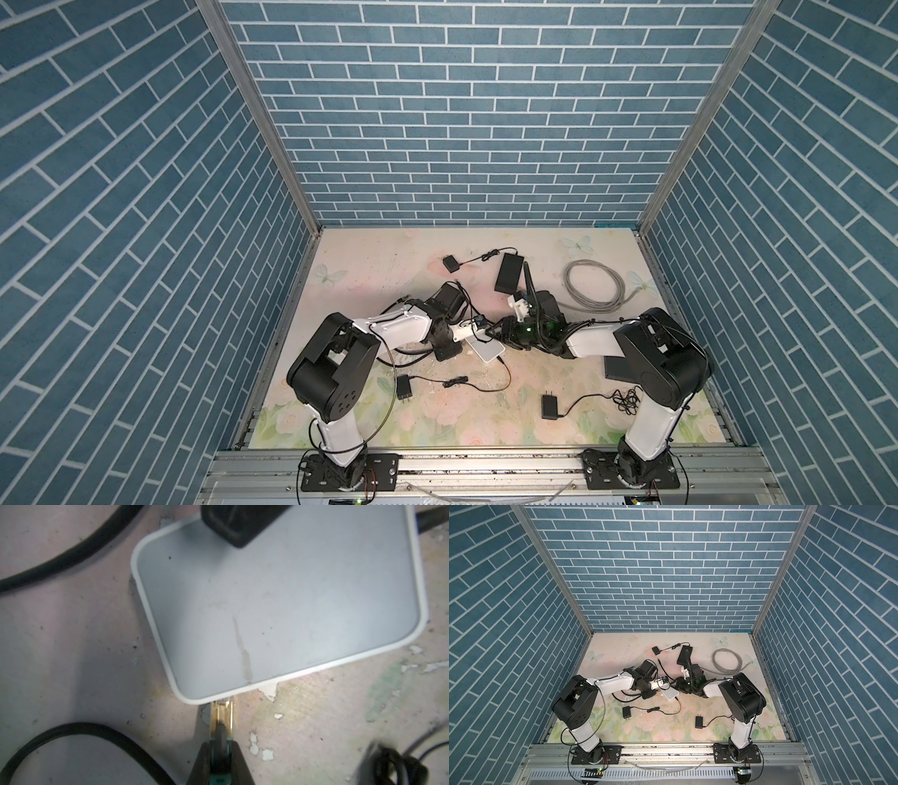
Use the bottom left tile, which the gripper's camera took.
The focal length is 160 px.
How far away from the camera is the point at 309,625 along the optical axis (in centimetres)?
7.2

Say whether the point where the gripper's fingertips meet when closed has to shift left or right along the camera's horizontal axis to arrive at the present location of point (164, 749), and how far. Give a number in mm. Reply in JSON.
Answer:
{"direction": "left", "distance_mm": 34}

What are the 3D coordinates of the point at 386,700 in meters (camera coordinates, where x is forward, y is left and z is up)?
(0.085, -0.092, -0.022)

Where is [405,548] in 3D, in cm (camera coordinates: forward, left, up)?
(6.7, -7.9, 4.4)

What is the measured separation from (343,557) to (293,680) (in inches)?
2.26

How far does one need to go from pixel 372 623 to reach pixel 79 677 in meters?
0.163

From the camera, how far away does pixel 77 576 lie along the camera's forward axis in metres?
0.091

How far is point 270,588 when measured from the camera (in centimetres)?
7.2

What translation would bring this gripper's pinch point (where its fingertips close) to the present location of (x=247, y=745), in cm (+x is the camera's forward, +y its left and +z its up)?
(0.2, -1.8, 0.1)

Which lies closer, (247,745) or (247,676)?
(247,676)

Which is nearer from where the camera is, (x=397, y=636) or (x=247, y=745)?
(x=397, y=636)

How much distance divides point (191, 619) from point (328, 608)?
0.063 metres

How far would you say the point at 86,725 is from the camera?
10.4cm

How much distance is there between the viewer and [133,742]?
0.103 metres

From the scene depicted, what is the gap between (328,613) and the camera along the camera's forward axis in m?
0.070

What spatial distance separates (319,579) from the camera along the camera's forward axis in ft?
0.228

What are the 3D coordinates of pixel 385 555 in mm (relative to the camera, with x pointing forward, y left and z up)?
(66, -70, 40)

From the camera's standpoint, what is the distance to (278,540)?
68 millimetres

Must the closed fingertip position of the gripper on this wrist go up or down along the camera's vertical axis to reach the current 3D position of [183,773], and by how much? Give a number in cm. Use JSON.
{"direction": "down", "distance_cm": 2.0}

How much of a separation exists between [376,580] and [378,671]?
4.5 cm

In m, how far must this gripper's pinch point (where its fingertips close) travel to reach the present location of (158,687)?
0.049

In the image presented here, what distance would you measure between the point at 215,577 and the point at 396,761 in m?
0.133

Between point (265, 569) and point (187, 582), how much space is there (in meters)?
0.037

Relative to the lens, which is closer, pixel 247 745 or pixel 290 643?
pixel 290 643

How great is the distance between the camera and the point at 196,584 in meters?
0.074
